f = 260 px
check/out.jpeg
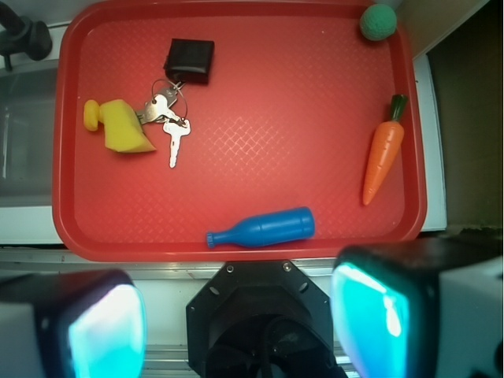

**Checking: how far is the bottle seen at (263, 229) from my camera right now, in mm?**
roughly 272 millimetres

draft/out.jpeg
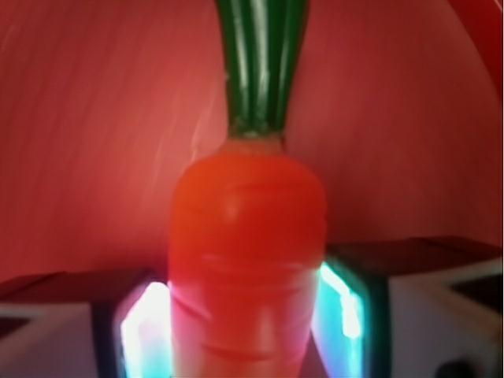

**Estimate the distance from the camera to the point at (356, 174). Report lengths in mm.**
roughly 93 millimetres

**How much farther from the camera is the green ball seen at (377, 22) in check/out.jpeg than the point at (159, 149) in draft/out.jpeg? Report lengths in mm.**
195 millimetres

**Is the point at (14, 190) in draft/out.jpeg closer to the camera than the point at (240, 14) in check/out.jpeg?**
yes

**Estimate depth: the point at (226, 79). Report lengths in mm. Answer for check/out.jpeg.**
roughly 314 millimetres

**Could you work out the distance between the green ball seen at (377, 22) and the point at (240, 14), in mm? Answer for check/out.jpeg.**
roughly 167 millimetres

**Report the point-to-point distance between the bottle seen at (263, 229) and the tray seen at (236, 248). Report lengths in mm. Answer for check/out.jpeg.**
roughly 41 millimetres

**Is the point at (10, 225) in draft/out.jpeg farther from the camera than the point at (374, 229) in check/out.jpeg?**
no

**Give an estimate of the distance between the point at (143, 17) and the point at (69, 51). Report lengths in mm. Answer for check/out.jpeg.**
roughly 102 millimetres

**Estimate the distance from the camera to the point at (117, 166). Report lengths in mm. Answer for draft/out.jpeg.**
roughly 94 millimetres

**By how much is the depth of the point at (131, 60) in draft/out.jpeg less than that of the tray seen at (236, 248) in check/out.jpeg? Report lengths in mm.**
195 millimetres

